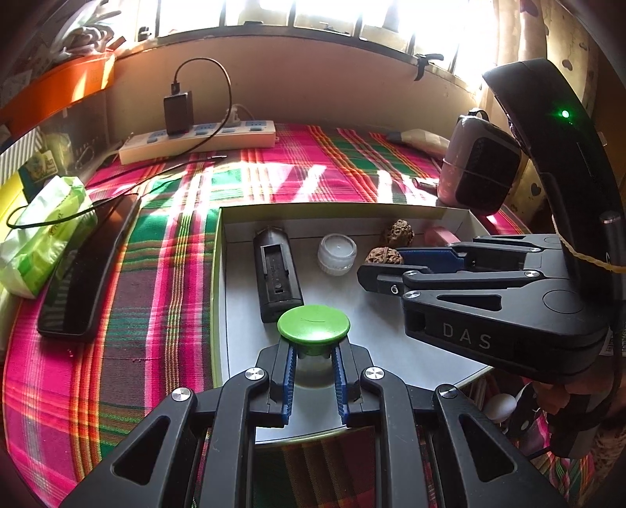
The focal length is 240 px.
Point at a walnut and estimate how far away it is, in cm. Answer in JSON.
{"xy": [381, 254], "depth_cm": 15.9}
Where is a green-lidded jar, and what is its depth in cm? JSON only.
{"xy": [313, 327], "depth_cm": 10.3}
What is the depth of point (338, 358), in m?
0.089
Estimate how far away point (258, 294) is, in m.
0.153
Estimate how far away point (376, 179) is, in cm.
29.1
